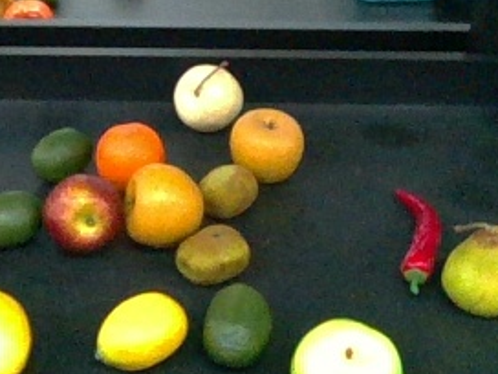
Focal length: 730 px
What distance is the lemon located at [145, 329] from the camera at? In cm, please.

59.8 centimeters.

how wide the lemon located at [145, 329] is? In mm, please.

80 millimeters.

